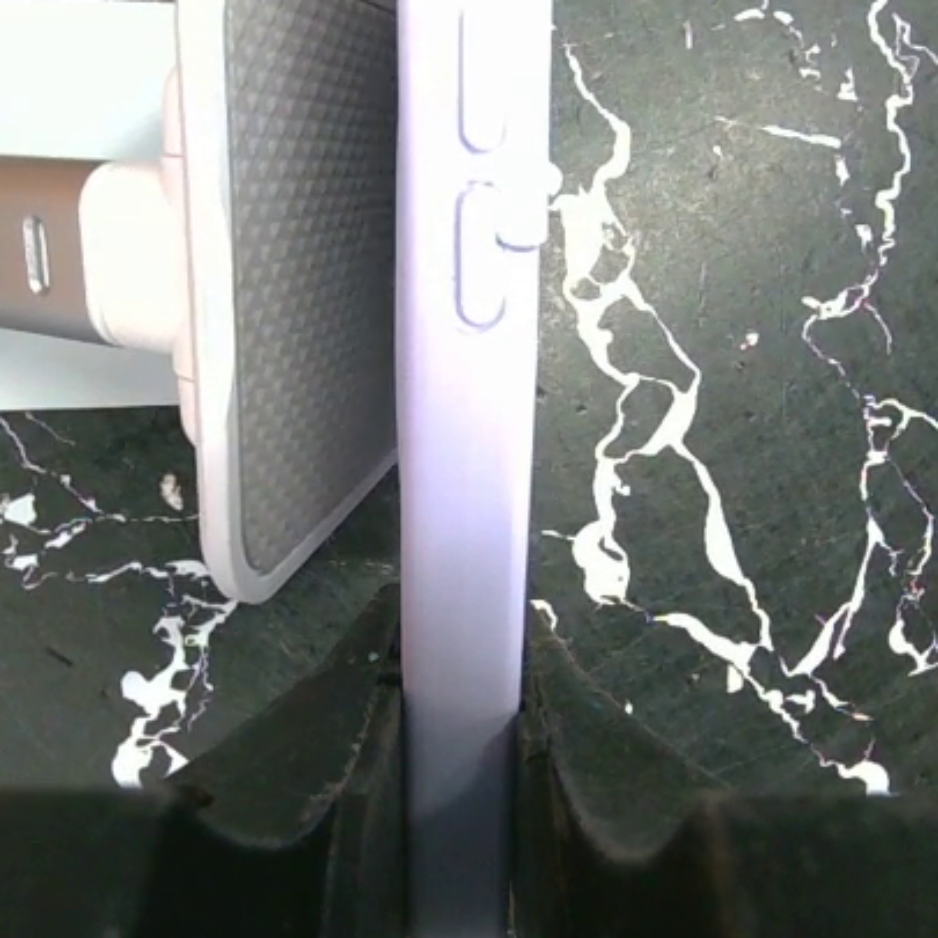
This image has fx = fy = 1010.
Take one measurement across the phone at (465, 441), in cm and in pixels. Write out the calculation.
Real size ≈ 1.2 cm
Endpoints: (399, 441), (531, 441)
Size in pixels = 531 − 399 = 132 px
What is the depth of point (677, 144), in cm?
19.4
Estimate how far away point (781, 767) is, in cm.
25.6
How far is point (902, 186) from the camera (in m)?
0.208
